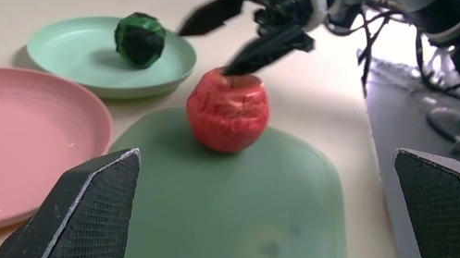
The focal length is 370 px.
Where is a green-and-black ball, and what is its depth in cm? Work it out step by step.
Pixel: (140, 38)
Edge pixels: (120, 19), (158, 57)
Apparent size = √((158 - 120)² + (57 - 19)²) = 54 px
Real size ≈ 5.9 cm
Depth = focal length × real size / apparent size = 370 × 5.9 / 54 = 40.4 cm
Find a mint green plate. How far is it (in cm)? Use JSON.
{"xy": [77, 59], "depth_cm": 42.3}
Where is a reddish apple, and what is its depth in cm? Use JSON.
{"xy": [227, 110], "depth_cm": 30.4}
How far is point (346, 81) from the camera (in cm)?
53.5
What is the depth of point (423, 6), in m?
0.35
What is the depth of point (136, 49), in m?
0.42
